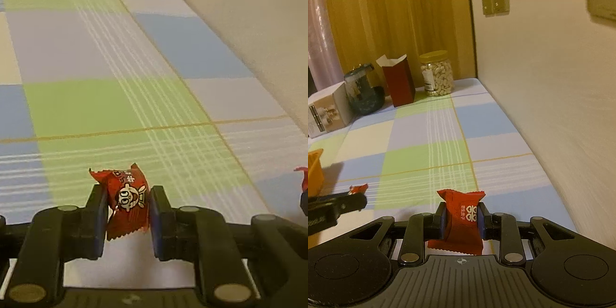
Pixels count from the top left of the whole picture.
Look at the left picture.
<question>How far does the camera sit from the small red candy near (127, 203)?
(A) 10.6 inches
(B) 6.0 inches
(C) 3.3 inches</question>
<answer>(B)</answer>
<question>Please compute the straight-line distance between the checked tablecloth near (54, 59) and the spot at (103, 42).
(A) 2.9 inches
(B) 1.6 inches
(C) 5.3 inches</question>
<answer>(A)</answer>
<question>Is the spot at (62, 107) nearer to the point the photo was taken from than the spot at (103, 42)?
(A) No
(B) Yes</question>
<answer>(B)</answer>
<question>Check whether the spot at (296, 255) lies at a greater depth than the checked tablecloth near (54, 59).
(A) No
(B) Yes</question>
<answer>(A)</answer>
